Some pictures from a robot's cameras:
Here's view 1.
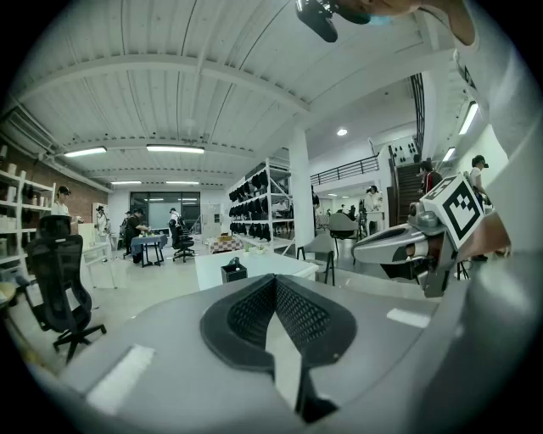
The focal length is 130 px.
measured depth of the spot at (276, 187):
2.08m.
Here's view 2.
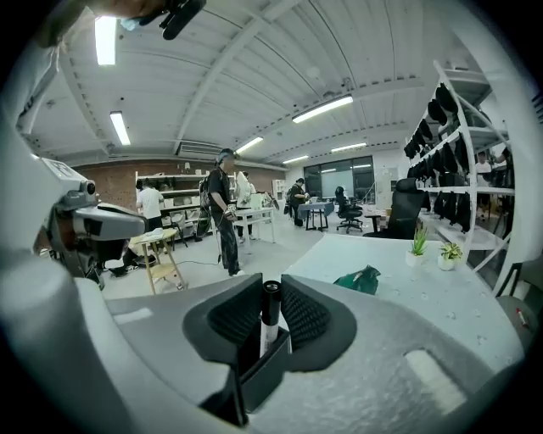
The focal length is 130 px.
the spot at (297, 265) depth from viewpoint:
0.43m.
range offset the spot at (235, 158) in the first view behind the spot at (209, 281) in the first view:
2.93m.
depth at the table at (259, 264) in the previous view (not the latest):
0.83m.
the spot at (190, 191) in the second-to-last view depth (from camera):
4.50m.
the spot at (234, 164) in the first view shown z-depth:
3.91m.
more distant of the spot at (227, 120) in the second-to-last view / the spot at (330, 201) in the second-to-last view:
The spot at (330, 201) in the second-to-last view.
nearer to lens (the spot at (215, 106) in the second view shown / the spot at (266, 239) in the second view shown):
The spot at (215, 106) in the second view shown.
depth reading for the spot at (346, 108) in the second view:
2.05m.
